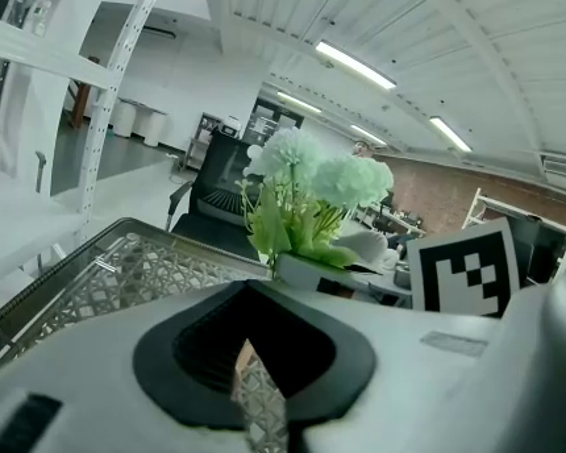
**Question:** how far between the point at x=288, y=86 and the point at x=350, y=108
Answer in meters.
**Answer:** That's roughly 1.546 m.

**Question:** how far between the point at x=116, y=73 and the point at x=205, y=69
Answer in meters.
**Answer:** That's roughly 3.616 m.

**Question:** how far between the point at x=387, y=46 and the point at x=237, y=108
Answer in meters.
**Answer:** That's roughly 2.675 m.

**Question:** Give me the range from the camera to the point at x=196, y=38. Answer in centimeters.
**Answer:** 242.8 cm or so.

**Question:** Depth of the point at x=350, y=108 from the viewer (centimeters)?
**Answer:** 414.5 cm from the camera.

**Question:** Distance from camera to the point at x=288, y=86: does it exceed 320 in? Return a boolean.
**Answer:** false

